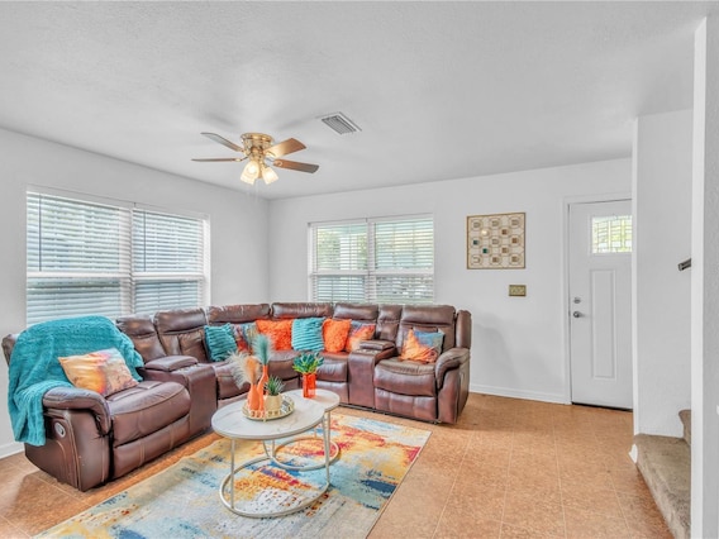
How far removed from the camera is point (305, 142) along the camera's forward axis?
3114 millimetres

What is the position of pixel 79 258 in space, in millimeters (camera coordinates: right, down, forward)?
(-2526, -97, 3334)

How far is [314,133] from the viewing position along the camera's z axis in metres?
2.92

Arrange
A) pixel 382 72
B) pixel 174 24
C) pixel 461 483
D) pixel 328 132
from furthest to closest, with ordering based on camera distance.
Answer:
pixel 328 132
pixel 461 483
pixel 382 72
pixel 174 24

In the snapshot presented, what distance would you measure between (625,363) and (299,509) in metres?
3.37

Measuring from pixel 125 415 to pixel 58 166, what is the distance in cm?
221

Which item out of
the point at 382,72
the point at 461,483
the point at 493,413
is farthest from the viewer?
the point at 493,413

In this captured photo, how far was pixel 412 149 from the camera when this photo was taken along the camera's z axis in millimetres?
3393

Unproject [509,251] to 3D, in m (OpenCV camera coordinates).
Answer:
(1.65, -0.20, 4.19)

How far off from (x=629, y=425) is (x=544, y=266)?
161cm

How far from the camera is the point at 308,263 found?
5345 millimetres

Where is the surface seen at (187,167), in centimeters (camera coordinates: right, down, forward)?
(-178, -106, 387)

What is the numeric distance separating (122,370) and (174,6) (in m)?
2.53

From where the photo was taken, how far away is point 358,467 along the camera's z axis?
2.60 meters

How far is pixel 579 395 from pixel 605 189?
6.88 feet

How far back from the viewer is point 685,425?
7.94 feet

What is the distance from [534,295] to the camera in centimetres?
407

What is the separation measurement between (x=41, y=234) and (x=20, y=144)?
0.71m

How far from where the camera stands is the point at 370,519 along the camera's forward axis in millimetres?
2055

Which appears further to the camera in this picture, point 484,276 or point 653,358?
point 484,276

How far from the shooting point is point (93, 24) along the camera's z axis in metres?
1.63

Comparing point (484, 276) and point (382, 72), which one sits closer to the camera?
point (382, 72)
